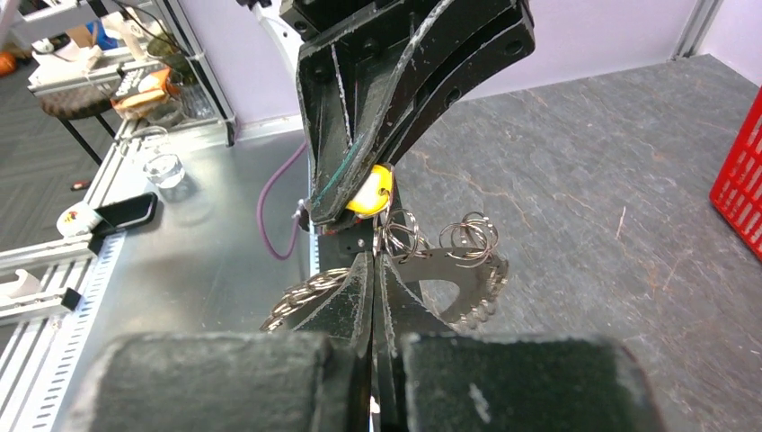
Suppose a coordinate system puts the yellow key near (368,202) at a higher x than the phone. Toward which image side, right or left, does x increase?
right

In a mirrored, selfie-style preview of this shot, which way from the phone is the yellow key near (368,202): right or left?
left

